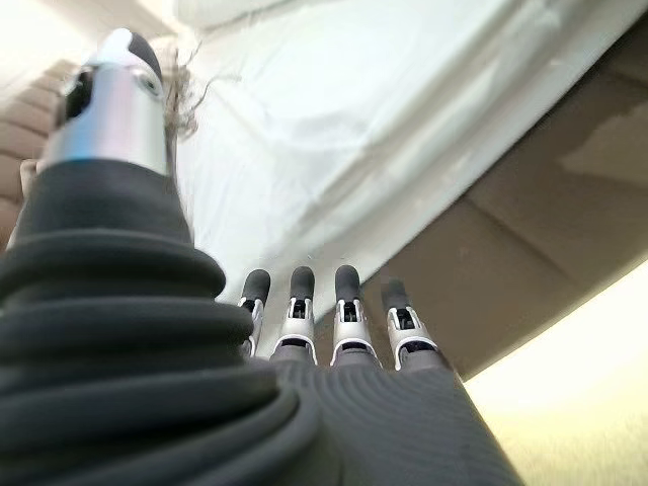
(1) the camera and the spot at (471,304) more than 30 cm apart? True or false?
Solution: True
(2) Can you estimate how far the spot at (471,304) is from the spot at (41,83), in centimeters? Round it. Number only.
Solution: 169
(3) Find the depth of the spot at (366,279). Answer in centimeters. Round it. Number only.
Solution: 49
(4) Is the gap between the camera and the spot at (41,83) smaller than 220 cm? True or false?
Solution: True
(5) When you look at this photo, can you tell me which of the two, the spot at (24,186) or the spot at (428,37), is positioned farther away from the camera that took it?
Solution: spot at (24,186)
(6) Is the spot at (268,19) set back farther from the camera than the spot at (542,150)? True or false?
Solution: True
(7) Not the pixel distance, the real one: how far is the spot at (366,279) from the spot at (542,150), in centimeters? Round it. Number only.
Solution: 28
